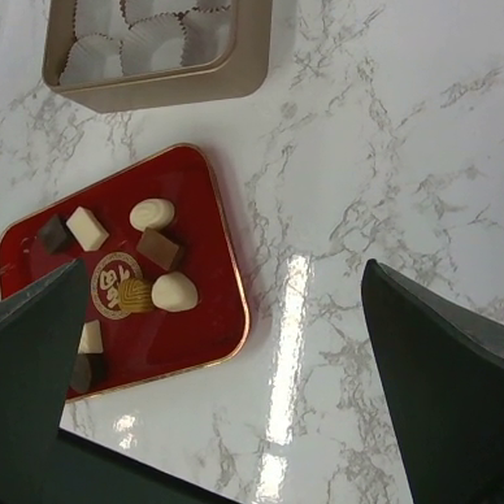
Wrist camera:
Q: With 4.7 inches more along my pointing direction, would I still be short of the chocolate?
A: yes
Q: Please report the left/right offset of the chocolate from the gripper. I need it in inches.
A: left by 2 inches
